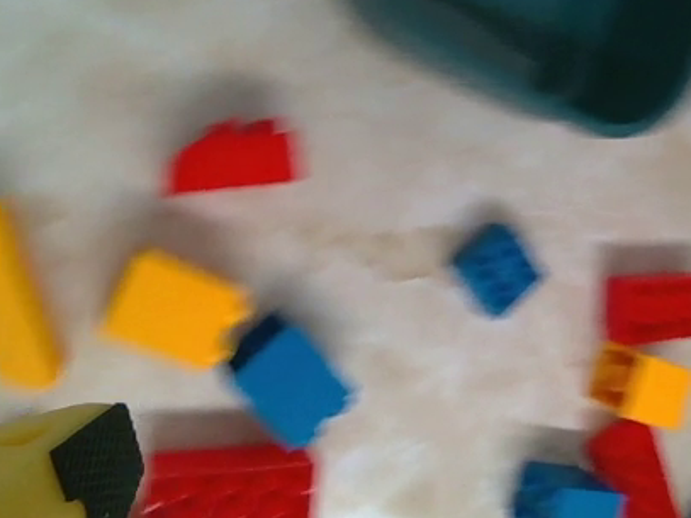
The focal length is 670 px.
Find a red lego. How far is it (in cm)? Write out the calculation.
Location: (233, 496)
Edges: (143, 505), (310, 493)
Size in the image = sqrt((310 - 143)^2 + (505 - 493)^2) = 167 px
Actual size ≈ 6.1 cm
Distance = focal length * actual size / size in the image = 670 * 6.1 / 167 = 24.5 cm
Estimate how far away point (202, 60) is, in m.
0.259
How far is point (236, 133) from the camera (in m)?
0.239
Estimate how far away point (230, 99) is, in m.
0.264
